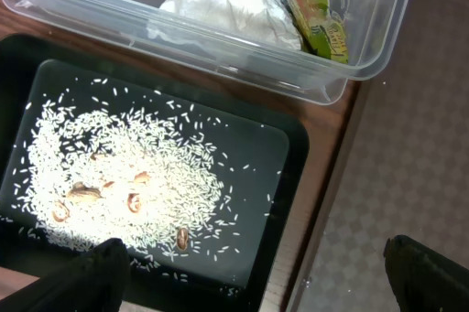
**From the tips of the fingers, how far forward along the approach axis is the black tray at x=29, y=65?
Options: 20.5 cm | 29.8 cm**
20.5 cm

**Is the black tray on the left or right of the gripper as seen in the photo?
Options: right | left**
left

